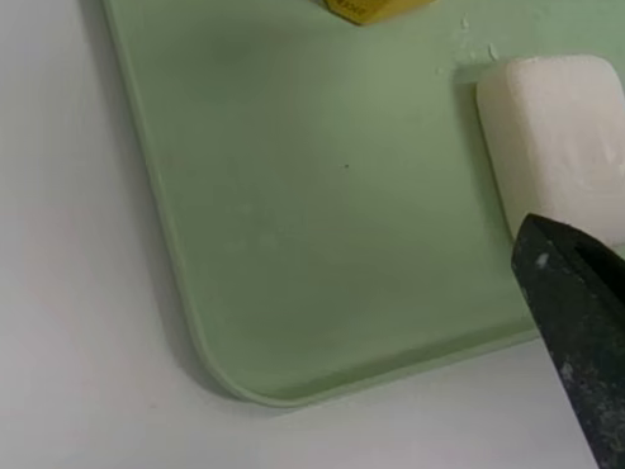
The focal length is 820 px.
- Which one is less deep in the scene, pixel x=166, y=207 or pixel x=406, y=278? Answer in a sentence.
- Out of pixel x=166, y=207 and pixel x=406, y=278, closest to the camera is pixel x=166, y=207.
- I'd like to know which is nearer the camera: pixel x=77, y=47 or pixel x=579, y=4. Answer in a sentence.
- Of the two, pixel x=77, y=47 and pixel x=579, y=4, the one nearest the camera is pixel x=77, y=47.
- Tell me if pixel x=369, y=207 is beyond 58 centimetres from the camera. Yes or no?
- no
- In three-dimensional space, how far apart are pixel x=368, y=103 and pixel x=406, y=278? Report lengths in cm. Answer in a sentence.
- distance from pixel x=368, y=103 to pixel x=406, y=278 is roughly 7.5 centimetres
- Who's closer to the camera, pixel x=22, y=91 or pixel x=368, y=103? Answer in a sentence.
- Of pixel x=22, y=91 and pixel x=368, y=103, the shallower in depth is pixel x=22, y=91.
